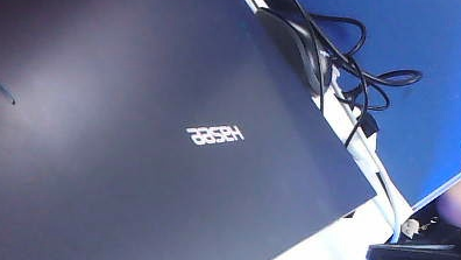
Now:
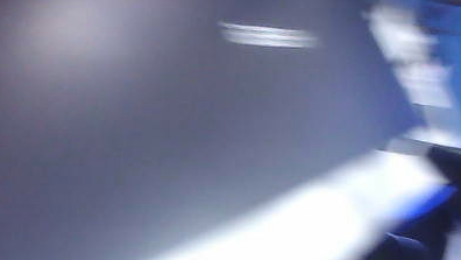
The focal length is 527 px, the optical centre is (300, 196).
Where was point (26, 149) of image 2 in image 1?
[16, 253]
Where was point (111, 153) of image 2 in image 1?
[83, 249]
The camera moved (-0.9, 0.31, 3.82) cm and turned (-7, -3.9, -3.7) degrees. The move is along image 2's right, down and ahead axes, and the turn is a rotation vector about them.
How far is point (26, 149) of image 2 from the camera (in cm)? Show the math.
Match in image 1: (16, 253)
Lens distortion: small
With the camera's turn undone = (16, 253) rotated by (7, 3.9, 3.7) degrees = (61, 171)
Disparity in x = 61 − 26 = 35 px
Pixels from centre = 61 − 300 = -239 px
Depth = (focal length × move right − pixels from centre × move ahead) ÷ disparity = (527 × (-0.9) − (-239) × 3.82) ÷ 35 = (-474.3 − (-912.98)) ÷ 35 = 438.68 ÷ 35 = 12.5 cm
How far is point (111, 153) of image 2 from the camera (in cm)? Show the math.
Match in image 1: (83, 249)
Lens distortion: small
With the camera's turn undone = (83, 249) rotated by (7, 3.9, 3.7) degrees = (124, 171)
Disparity in y = 171 − 153 = 18 px
Pixels from centre = 171 − 196 = -25 px
Depth = (focal length × move down − pixels from centre × move ahead) ÷ disparity = (527 × 0.31 − (-25) × 3.82) ÷ 18 = (163.37 − (-95.5)) ÷ 18 = 258.87 ÷ 18 = 14.4 cm
